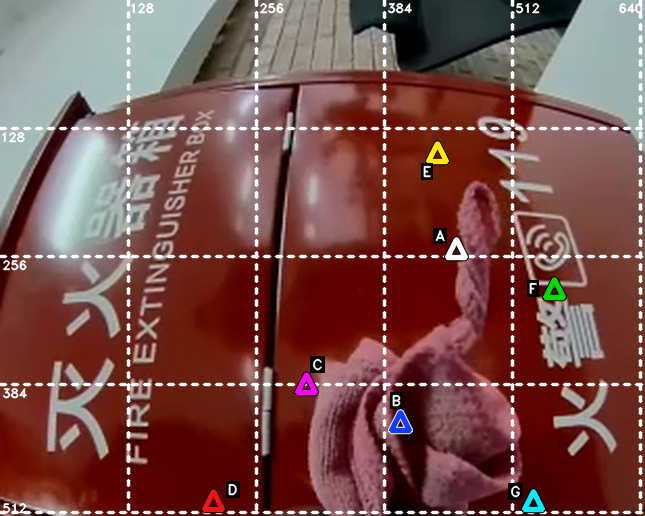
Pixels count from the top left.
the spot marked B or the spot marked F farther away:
The spot marked F
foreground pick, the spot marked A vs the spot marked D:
The spot marked D
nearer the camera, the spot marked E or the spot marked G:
The spot marked G
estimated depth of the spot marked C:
122 millimetres
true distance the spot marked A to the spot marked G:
123 millimetres
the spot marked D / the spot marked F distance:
187 millimetres
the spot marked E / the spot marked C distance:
153 millimetres
